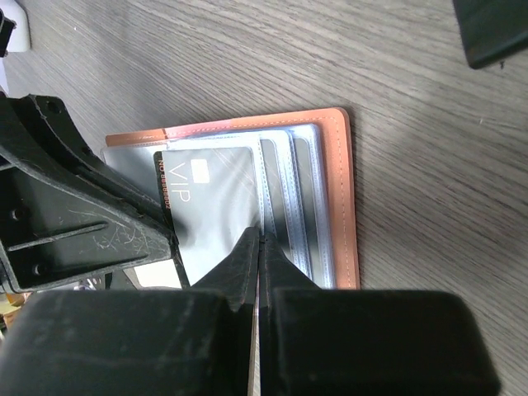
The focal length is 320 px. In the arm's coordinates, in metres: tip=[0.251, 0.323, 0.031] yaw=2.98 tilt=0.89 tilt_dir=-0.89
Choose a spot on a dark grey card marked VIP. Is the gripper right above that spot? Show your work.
Dark grey card marked VIP: at (214, 194)
Going straight down, the gripper lands at: (284, 224)
Gap right in the picture ≈ -0.028 m
Gap up in the picture ≈ 0.015 m
Picture right, in the arm's axes = (cos(yaw), sin(yaw)) = (cos(2.98), sin(2.98)) = (-0.987, 0.161)
Picture up, in the arm's axes = (-sin(yaw), cos(yaw)) = (-0.161, -0.987)
Move = gap right × picture right + gap up × picture up = -0.028 × (-0.987, 0.161) + 0.015 × (-0.161, -0.987) = (0.025, -0.019) m
Target = tip + move = (0.251, 0.323) + (0.025, -0.019) = (0.276, 0.304) m
Length of the move = √(0.025² + (-0.019)²) = 0.031 m
Lined up (within 0.02 m)? 0.031 ≥ 0.02, so no
